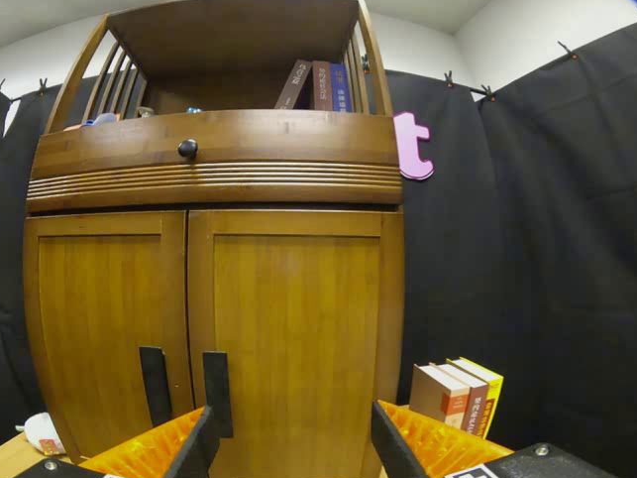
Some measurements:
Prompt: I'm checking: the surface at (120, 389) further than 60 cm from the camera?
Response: no

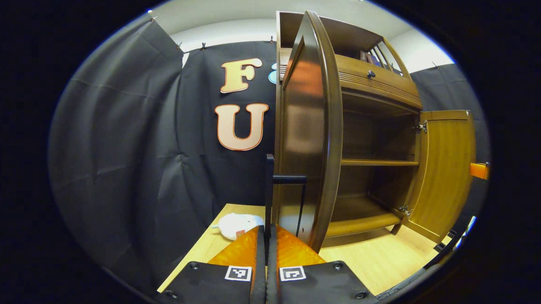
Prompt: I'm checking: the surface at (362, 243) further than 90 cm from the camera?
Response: no

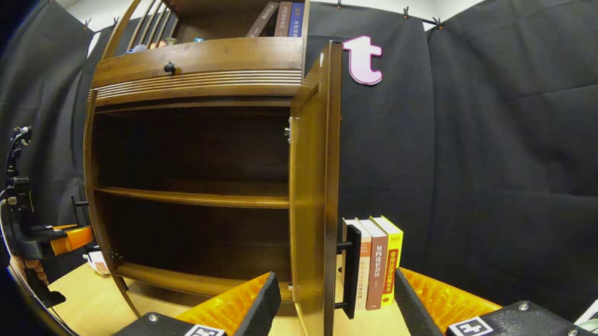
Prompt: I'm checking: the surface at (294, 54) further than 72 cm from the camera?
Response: no

